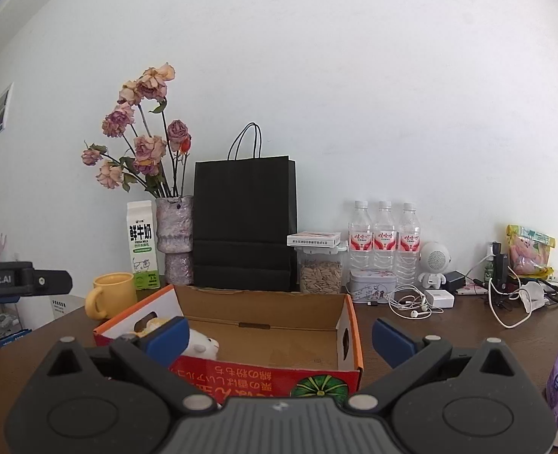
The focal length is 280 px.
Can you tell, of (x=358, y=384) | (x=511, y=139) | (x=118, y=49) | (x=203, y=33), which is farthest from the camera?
(x=118, y=49)

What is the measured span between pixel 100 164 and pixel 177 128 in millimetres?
514

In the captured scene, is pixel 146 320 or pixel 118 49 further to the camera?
pixel 118 49

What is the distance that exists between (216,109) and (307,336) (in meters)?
0.666

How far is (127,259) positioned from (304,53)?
0.880 meters

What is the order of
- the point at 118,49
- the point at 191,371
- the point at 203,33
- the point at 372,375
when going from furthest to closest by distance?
1. the point at 118,49
2. the point at 203,33
3. the point at 372,375
4. the point at 191,371

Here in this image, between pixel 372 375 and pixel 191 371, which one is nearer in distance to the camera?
pixel 191 371

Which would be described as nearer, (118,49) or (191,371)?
(191,371)

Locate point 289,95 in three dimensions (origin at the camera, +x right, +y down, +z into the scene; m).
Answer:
(0.030, -0.368, 0.725)

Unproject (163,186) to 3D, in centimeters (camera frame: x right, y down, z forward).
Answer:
(-30.1, -11.0, 69.1)

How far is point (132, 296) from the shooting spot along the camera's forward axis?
522 millimetres

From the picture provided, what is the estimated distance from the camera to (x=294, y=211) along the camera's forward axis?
0.672 m

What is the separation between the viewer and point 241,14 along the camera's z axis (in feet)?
2.382

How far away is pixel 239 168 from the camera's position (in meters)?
0.670

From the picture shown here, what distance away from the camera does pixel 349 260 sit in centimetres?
67.5

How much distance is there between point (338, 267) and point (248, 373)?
16.20 inches

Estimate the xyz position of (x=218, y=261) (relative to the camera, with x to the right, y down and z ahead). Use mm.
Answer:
(-150, 84, 691)

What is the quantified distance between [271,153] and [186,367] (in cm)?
60.5

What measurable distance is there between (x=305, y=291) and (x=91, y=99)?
1098mm

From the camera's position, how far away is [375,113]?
0.683 meters

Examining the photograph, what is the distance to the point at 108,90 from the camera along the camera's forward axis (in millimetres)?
858

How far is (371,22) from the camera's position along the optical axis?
2.131 feet

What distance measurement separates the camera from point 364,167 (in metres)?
0.703
